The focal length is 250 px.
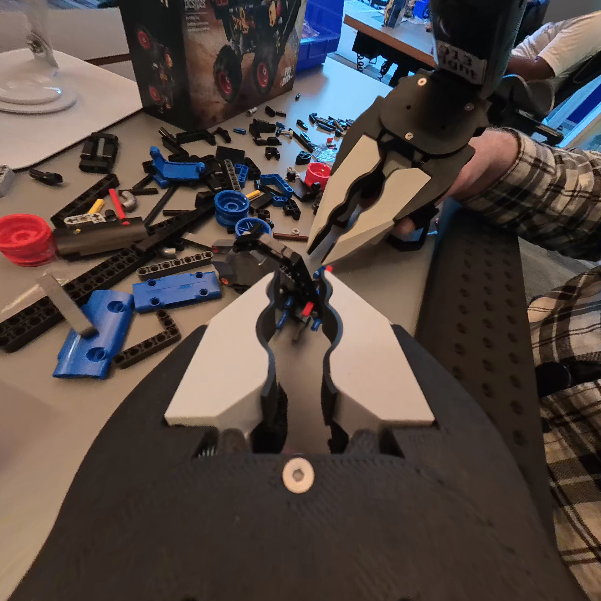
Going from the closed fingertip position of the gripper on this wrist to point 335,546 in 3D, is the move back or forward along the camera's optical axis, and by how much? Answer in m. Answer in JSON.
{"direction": "back", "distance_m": 0.111}

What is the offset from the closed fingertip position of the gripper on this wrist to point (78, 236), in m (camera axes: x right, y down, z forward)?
(-0.159, -0.030, 0.028)

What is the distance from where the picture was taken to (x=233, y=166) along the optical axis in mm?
286

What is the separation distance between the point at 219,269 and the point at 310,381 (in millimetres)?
102

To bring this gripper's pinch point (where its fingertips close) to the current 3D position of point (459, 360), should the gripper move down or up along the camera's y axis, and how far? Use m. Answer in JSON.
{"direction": "down", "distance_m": 0.060}

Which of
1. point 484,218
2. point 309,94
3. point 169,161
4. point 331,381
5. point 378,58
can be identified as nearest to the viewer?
point 331,381

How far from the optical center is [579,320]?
215 mm

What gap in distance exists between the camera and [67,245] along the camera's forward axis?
17.6cm

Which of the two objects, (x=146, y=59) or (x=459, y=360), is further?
(x=146, y=59)

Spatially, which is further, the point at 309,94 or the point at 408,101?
the point at 309,94

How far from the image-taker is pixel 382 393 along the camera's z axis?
0.07m

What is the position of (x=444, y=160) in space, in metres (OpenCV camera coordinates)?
(0.106, -0.103, 0.185)

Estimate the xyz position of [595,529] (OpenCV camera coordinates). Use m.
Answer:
(0.188, 0.145, 0.160)

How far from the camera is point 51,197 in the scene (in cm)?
20.7

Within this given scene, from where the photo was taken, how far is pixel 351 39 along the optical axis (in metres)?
2.83

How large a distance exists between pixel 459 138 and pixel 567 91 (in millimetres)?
2006

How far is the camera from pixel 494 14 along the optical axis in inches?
4.67

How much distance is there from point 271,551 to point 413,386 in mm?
50

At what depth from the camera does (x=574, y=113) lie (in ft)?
10.68

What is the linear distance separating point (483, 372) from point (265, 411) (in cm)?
18.7

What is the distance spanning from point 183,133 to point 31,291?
0.750 ft

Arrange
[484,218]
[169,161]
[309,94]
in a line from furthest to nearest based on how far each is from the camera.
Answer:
[309,94] > [484,218] > [169,161]

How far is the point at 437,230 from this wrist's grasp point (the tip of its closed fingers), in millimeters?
247

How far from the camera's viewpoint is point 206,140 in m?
0.30

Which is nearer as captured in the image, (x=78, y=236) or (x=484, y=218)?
(x=78, y=236)

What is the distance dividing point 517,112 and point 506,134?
382 mm

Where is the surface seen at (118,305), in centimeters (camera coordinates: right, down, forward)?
(-11.9, 0.4, 16.5)
